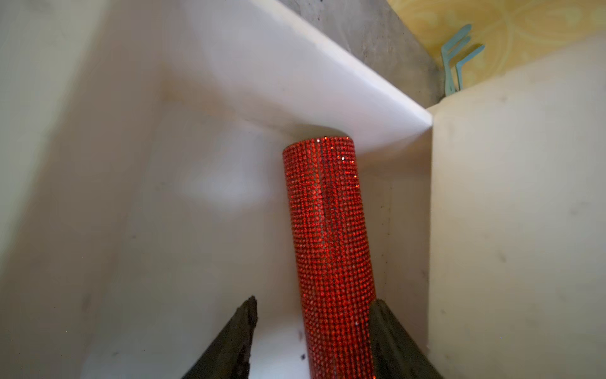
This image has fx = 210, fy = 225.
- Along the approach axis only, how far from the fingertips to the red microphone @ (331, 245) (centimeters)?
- 1.7 centimeters
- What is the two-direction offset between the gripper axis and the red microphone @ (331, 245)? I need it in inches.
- 0.4 inches to the right, 0.8 inches up
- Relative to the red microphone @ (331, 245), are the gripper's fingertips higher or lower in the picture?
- lower
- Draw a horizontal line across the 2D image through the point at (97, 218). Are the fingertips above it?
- no
